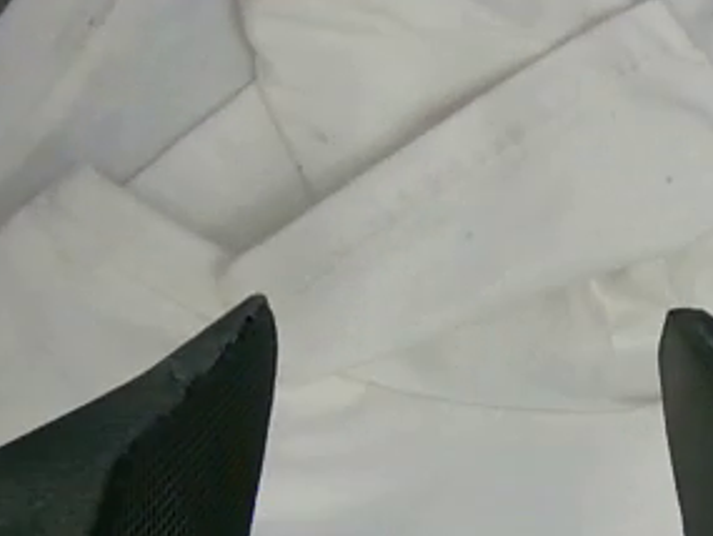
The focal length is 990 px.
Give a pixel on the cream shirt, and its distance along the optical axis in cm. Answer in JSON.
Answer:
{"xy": [449, 106], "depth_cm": 33.2}

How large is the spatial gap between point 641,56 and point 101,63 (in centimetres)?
18.2

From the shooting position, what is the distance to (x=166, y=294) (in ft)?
0.983

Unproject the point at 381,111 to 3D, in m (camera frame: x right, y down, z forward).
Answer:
(0.009, -0.052, 0.324)

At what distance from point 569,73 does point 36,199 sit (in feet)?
0.583

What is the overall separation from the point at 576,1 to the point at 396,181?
0.328 ft

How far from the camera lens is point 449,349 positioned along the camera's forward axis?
0.328m

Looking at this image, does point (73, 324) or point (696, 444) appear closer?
point (696, 444)

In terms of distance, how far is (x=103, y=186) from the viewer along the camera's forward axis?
294mm

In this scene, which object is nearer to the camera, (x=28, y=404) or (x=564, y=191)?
(x=28, y=404)

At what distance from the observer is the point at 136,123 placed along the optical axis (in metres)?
0.299

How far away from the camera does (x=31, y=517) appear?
0.256 ft

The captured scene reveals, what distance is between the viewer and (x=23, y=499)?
0.272 feet

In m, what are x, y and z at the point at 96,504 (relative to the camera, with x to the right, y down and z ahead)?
(-0.021, 0.019, 0.085)

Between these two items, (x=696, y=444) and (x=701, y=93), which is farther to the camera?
(x=701, y=93)

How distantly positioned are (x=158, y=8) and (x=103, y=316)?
0.304ft

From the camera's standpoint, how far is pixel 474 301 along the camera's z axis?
33.1 centimetres

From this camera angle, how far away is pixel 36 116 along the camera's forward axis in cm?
29.0
